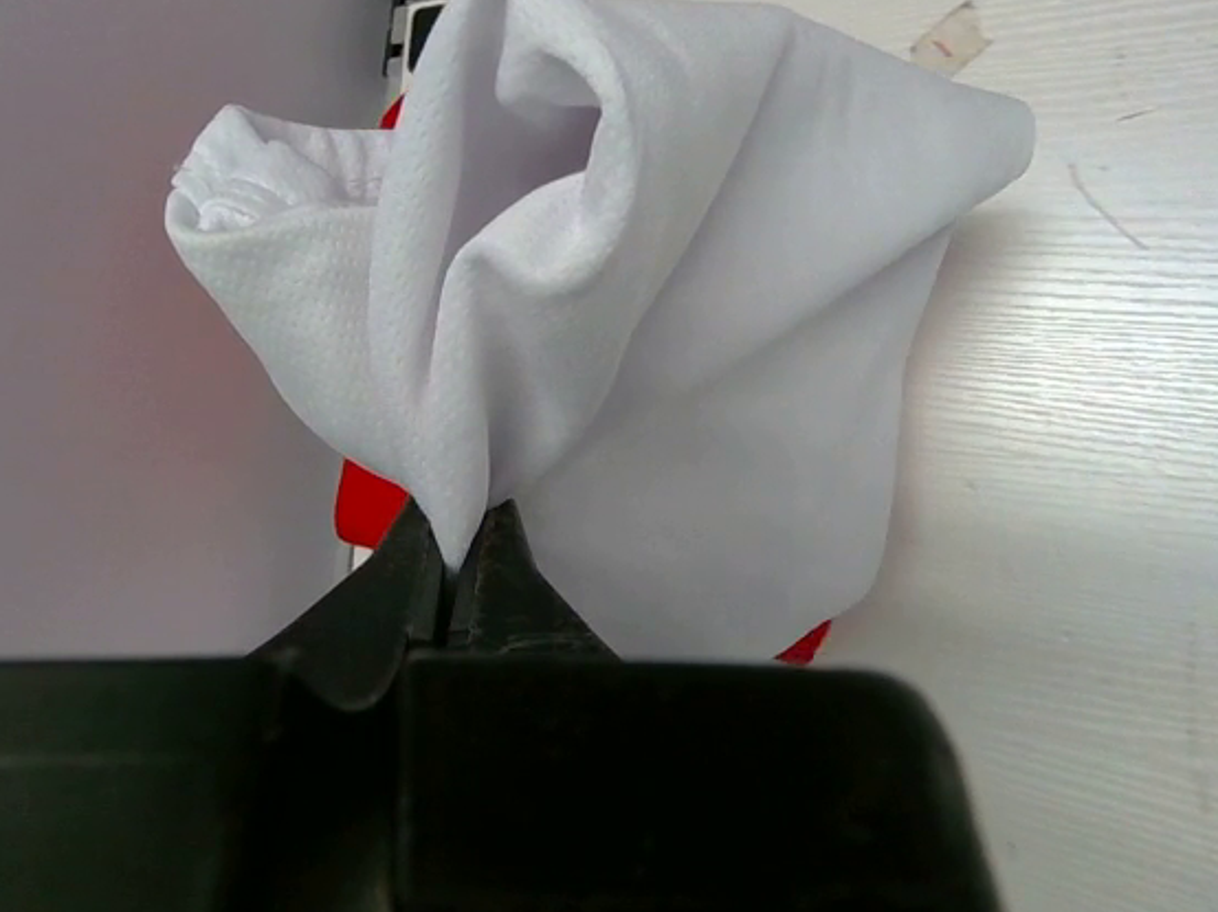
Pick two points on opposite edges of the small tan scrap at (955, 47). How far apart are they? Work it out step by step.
Physical size: about 2.1 cm
Edges: (934, 23), (969, 63)
Size in pixels = sqrt((969 - 934)^2 + (63 - 23)^2) = 53 px
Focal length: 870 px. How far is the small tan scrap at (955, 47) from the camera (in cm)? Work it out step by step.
Depth = focal length * physical size / size in pixels = 870 * 2.1 / 53 = 34.5 cm
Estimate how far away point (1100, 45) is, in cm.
30.8
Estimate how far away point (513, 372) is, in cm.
12.9
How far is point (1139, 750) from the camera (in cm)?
29.7
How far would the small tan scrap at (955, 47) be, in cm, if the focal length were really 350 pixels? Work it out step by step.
Depth = focal length * physical size / size in pixels = 350 * 2.1 / 53 = 13.9 cm
